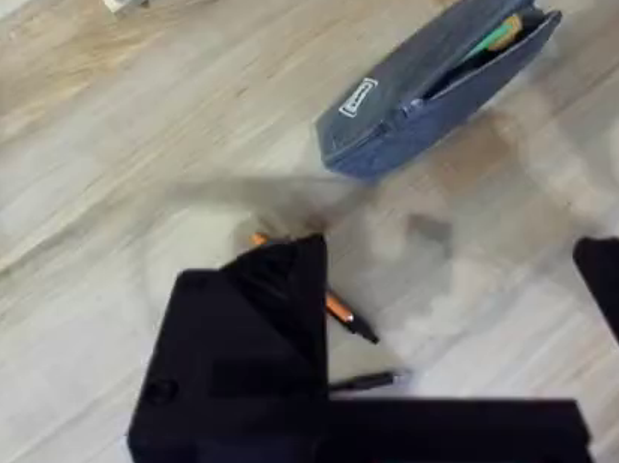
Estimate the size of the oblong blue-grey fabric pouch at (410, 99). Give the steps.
True size ≈ 23.8 cm
Endpoints: (326, 164), (534, 6)
Size in pixels = √((534 − 326)² + (164 − 6)²) = 261 px
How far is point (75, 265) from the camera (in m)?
0.47
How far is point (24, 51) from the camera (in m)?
0.48
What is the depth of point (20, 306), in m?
0.47
